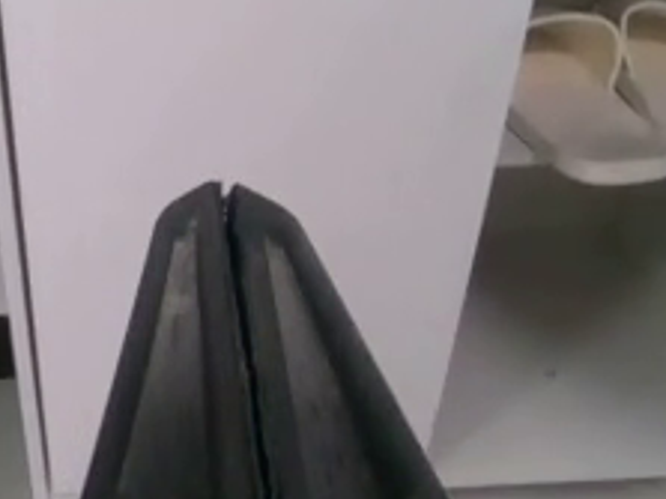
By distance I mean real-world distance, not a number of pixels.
distance between the spot at column 452, row 82 and the spot at column 476, row 85 = 1.2cm
distance between the spot at column 548, row 267 and the spot at column 240, row 97 = 43.4cm
distance between the spot at column 658, row 144 and the spot at column 440, row 171 = 14.0cm
far object the spot at column 240, row 97 vs the spot at column 548, row 267 = the spot at column 548, row 267
front-most of the spot at column 658, row 144, the spot at column 452, row 82 = the spot at column 452, row 82
distance from camera to the spot at column 255, row 37 = 45.0cm
distance camera to the spot at column 476, row 85 = 48.8cm
